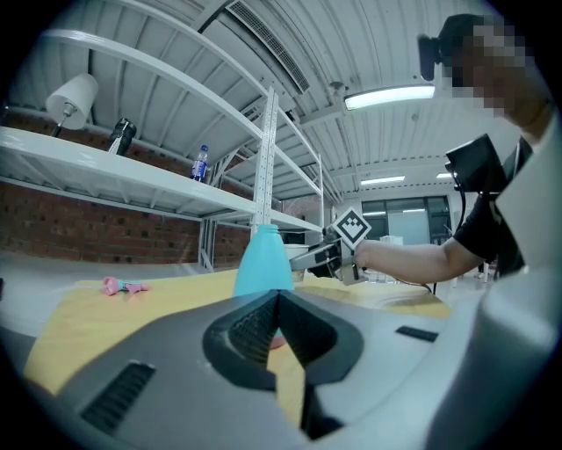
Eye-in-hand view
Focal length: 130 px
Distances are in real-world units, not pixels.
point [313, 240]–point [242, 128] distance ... 202.2 cm.
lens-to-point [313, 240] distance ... 229.4 cm.
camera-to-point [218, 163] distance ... 94.2 cm.
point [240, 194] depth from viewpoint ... 131.4 cm.
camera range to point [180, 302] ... 17.7 cm.
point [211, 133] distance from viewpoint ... 61.5 cm.
